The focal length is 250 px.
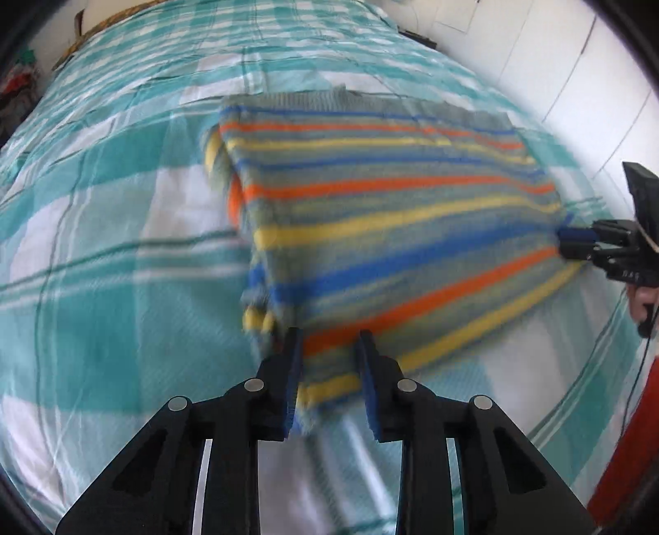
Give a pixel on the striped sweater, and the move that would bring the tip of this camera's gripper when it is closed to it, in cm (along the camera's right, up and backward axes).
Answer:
[382,214], offset (3.5, 7.0, -2.0)

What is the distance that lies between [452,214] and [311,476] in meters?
0.18

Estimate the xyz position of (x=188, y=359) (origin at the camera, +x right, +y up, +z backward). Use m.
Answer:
(-0.066, -0.041, -0.104)

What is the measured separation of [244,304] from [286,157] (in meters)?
0.11

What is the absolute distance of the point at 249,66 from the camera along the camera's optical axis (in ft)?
0.88

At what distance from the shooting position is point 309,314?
4.66 inches

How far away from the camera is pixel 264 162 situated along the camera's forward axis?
6.22 inches

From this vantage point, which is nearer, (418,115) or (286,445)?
(286,445)

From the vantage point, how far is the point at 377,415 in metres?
0.07

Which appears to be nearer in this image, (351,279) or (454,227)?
(351,279)

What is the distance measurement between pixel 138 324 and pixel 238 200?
0.09 meters

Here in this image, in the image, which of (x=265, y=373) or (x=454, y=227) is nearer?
(x=265, y=373)

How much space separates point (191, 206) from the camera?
146 mm

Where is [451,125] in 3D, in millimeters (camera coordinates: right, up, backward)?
(146, 172, -234)

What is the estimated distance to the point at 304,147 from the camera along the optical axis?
17.4 cm

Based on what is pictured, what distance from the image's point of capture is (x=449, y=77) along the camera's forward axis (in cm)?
38.8

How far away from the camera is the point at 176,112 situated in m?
0.19

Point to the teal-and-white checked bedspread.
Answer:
(102, 255)

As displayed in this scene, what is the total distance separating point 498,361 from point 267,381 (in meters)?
0.13
